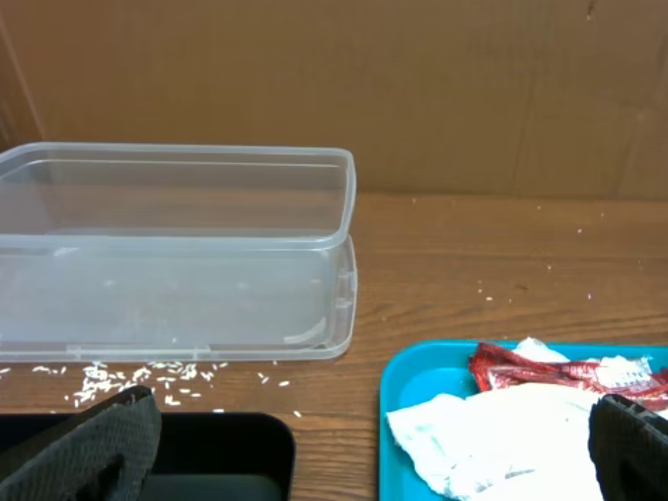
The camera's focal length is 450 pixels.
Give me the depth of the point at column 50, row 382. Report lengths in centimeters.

That's 33.1 cm.

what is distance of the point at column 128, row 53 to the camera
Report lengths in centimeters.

Approximately 53.4 cm.

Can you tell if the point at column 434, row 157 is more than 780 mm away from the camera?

no

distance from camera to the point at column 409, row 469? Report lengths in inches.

Close to 10.1 in.

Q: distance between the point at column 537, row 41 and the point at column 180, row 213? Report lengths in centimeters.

About 43.5 cm.

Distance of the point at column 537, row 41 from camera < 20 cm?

no

